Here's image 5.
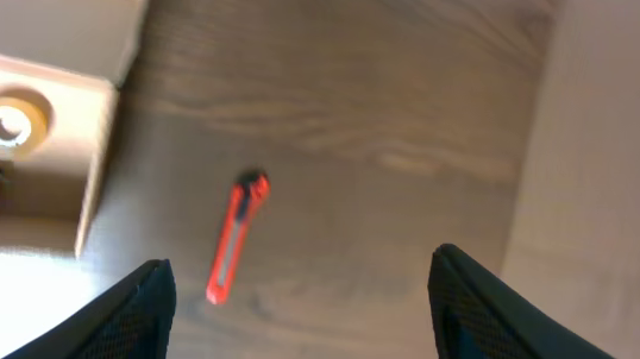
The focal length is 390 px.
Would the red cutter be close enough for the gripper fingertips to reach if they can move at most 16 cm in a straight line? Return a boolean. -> false
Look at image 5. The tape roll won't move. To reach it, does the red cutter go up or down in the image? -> up
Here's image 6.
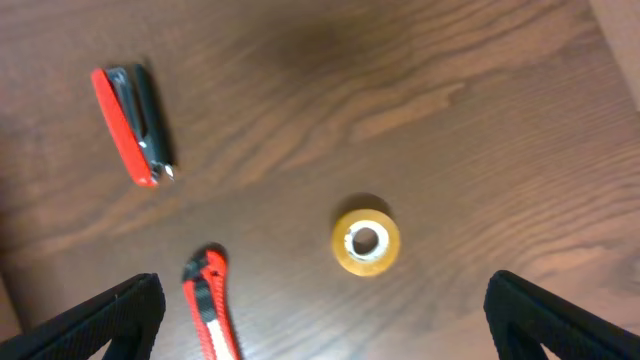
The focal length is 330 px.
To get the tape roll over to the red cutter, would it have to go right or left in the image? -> left
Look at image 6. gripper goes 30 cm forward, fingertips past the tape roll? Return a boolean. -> true
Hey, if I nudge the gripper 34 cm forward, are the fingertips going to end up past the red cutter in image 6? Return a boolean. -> true
